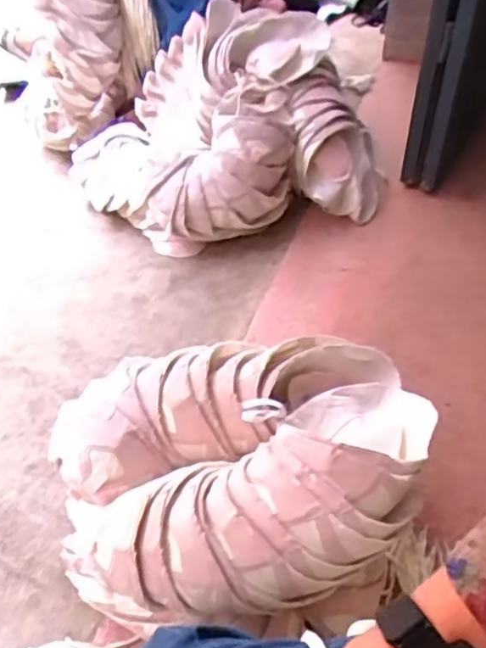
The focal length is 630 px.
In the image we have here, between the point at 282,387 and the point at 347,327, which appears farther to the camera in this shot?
the point at 347,327

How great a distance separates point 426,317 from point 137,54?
1.031 m

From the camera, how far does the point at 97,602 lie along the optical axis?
76.3cm

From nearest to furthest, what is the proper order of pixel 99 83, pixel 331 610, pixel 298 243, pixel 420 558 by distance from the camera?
pixel 331 610
pixel 420 558
pixel 298 243
pixel 99 83

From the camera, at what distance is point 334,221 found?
1462mm

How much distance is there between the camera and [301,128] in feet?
4.522

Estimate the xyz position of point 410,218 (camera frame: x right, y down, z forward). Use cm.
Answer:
(39.4, -24.9, 149.7)

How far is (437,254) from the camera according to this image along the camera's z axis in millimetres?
1371

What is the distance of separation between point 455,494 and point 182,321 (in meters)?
0.612

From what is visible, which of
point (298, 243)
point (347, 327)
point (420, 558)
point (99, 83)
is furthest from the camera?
point (99, 83)

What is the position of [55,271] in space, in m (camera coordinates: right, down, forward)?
(-0.459, -0.127, 1.553)

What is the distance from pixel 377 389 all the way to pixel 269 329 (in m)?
0.409

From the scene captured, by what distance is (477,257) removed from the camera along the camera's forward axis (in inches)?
53.29

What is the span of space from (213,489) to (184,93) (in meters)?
0.993

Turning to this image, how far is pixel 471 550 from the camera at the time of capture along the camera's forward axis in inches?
12.12

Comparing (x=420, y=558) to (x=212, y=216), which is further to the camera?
(x=212, y=216)

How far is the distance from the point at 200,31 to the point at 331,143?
0.371 meters

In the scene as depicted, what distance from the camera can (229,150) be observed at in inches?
50.81

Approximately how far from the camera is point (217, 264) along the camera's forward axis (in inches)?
56.27

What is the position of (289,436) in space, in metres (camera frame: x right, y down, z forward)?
(0.054, 0.129, 0.726)

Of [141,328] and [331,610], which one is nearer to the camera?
[331,610]

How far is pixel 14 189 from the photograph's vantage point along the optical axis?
5.873 feet

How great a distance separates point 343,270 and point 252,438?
2.094 ft
